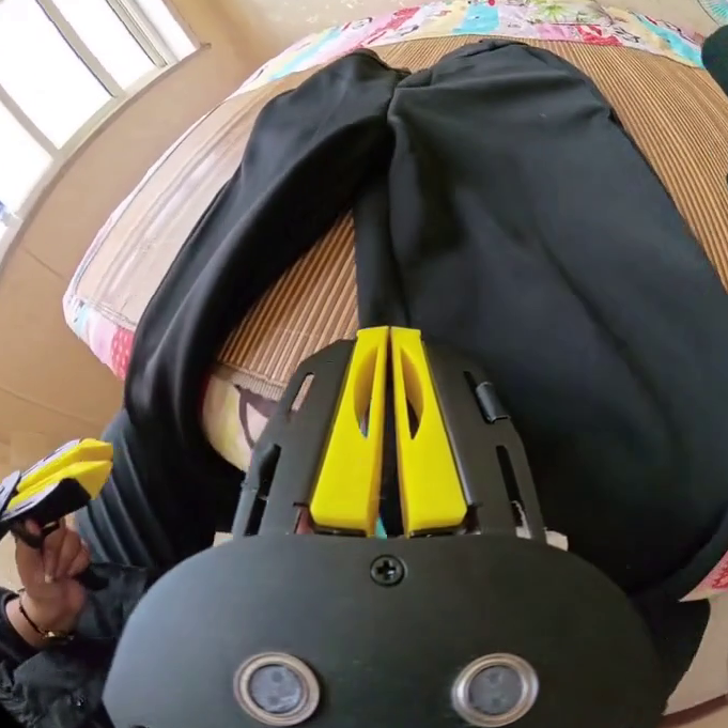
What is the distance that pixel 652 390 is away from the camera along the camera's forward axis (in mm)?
119

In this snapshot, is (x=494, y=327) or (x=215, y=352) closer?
(x=494, y=327)

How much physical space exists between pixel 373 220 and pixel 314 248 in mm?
59

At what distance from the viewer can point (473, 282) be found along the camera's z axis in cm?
18.5

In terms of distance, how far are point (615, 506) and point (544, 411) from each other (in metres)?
0.069

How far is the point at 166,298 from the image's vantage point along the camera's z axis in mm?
293

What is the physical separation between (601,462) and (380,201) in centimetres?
24.3

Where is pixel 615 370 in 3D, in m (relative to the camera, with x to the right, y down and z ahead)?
(0.142, 0.006, 0.133)

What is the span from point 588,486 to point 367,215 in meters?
0.244

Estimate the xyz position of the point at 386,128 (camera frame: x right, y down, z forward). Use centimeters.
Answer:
(1.7, -21.5, 22.3)

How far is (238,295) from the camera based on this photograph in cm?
23.8

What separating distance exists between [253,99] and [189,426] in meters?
0.940

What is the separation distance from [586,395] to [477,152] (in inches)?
8.69

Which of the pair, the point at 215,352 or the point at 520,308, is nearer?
the point at 520,308

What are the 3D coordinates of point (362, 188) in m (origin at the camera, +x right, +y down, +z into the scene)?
(-0.003, -0.156, 0.240)

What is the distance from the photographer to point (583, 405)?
136 millimetres

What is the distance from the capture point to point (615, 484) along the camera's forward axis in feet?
0.383

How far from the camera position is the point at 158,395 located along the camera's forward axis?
0.788ft

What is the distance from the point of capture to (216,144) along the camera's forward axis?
56.0 cm

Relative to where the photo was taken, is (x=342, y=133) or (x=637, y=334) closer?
(x=637, y=334)

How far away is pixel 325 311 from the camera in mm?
219
